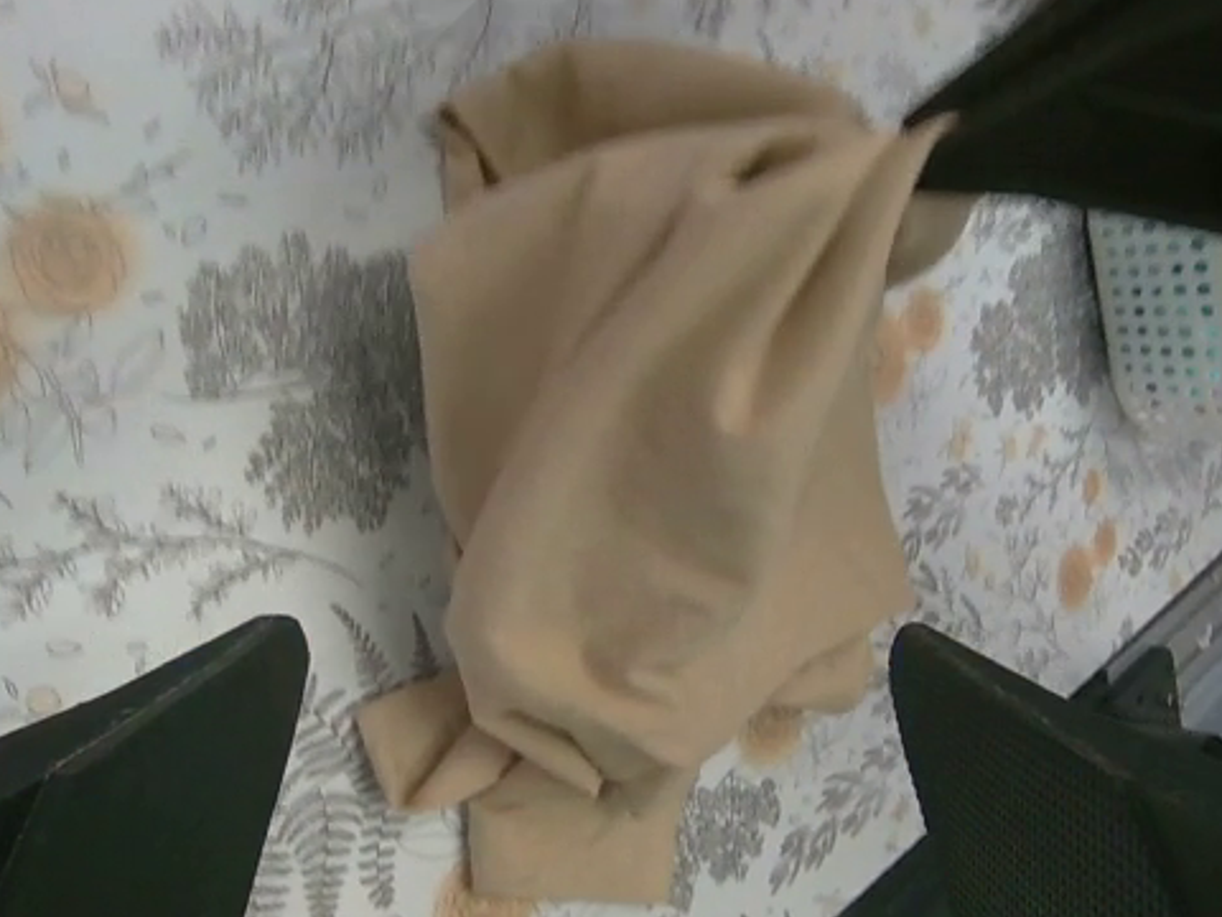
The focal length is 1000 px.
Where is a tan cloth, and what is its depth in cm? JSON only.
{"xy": [665, 248], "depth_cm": 22.0}
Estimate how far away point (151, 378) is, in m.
0.269
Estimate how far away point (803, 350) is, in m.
0.220
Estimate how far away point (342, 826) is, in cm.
30.8
